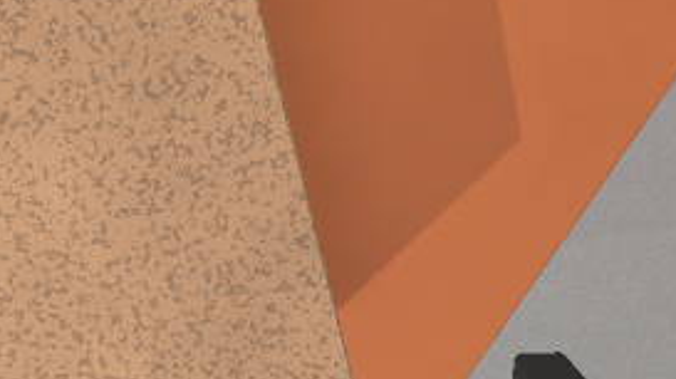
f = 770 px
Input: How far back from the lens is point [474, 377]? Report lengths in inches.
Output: Close to 47.1 in.
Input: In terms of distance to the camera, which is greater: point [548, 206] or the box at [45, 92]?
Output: I think point [548, 206].
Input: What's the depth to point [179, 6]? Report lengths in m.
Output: Its depth is about 0.185 m.
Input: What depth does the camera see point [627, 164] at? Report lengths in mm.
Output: About 1121 mm from the camera.
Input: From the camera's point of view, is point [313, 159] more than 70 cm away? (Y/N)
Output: N.
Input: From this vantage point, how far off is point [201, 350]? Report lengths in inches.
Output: Approximately 8.6 in.
